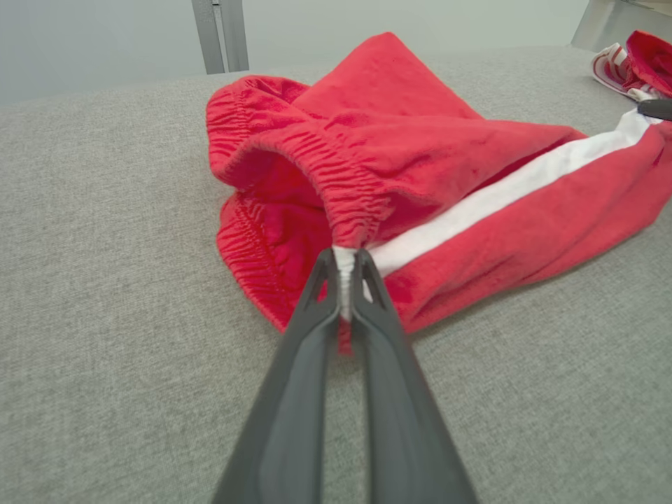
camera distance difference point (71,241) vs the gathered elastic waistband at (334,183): 6.7 cm
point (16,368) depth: 12.5 cm
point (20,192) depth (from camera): 18.7 cm
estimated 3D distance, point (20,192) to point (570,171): 29.9 cm
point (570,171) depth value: 17.1 cm
